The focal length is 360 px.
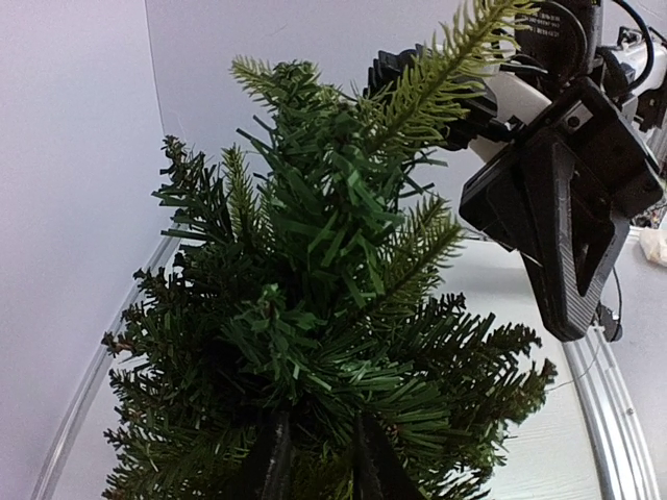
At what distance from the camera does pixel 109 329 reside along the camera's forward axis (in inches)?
20.16

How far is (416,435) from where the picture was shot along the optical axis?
0.103 metres

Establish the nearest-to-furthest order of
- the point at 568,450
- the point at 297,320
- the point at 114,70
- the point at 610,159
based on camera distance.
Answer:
1. the point at 297,320
2. the point at 610,159
3. the point at 568,450
4. the point at 114,70

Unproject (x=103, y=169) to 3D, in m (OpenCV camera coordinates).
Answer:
(-0.348, -0.119, 0.480)

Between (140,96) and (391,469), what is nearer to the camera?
(391,469)

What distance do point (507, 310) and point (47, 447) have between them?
2.442 ft

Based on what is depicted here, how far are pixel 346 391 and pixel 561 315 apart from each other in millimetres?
78

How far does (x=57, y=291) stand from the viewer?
393 millimetres

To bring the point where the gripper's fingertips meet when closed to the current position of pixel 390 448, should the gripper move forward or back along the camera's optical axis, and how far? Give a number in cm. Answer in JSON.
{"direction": "back", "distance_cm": 1.8}

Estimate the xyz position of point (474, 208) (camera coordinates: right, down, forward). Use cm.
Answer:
(7.7, -1.8, 17.0)

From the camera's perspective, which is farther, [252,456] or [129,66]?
[129,66]

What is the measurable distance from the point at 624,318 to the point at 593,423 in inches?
10.35

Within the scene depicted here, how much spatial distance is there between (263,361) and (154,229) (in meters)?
0.648

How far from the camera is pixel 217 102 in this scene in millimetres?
607

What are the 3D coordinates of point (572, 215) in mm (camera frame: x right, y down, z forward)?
(110, -13, 130)

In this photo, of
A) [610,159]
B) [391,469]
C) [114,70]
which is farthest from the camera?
[114,70]

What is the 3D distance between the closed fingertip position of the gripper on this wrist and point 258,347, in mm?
30

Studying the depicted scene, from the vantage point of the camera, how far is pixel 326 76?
56.6 centimetres

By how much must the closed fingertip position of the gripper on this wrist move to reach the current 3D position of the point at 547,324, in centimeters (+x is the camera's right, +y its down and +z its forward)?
(8.0, -2.4, 1.5)

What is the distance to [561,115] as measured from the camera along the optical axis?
128 mm

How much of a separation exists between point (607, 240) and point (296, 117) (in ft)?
0.456

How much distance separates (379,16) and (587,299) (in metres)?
0.550

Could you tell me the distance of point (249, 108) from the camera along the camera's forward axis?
0.612 meters

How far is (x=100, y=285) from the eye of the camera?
1.617ft

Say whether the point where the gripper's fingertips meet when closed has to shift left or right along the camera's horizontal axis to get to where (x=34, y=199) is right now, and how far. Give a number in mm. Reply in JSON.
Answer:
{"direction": "left", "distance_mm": 364}

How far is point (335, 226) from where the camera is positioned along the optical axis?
0.094 m

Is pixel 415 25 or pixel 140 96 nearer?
pixel 415 25
